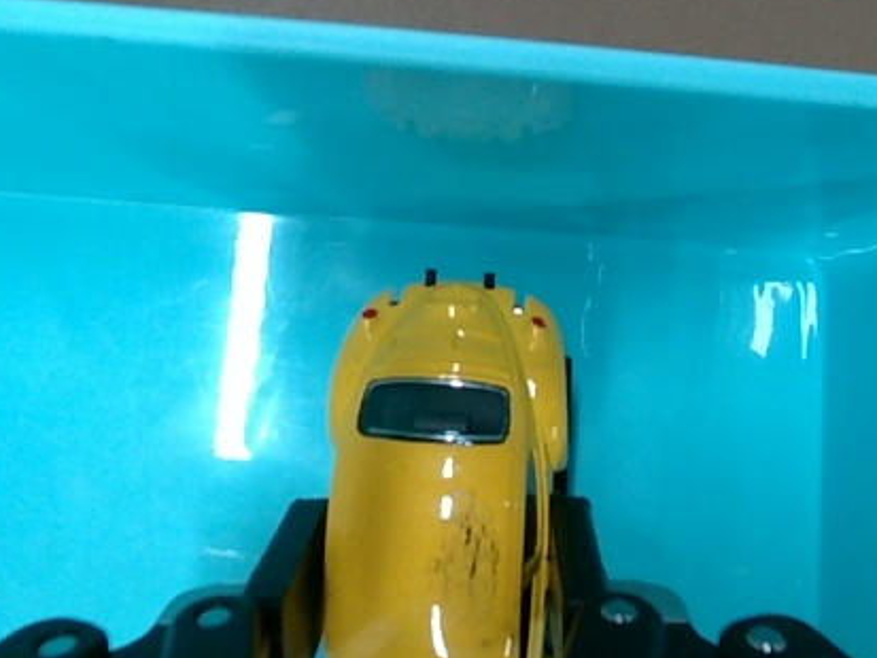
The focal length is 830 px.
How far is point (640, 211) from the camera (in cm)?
16.8
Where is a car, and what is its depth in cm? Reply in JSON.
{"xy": [446, 404], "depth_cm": 14.4}
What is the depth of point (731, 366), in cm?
19.5
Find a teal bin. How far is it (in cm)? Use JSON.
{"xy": [856, 306], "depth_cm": 18.7}
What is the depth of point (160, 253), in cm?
18.5
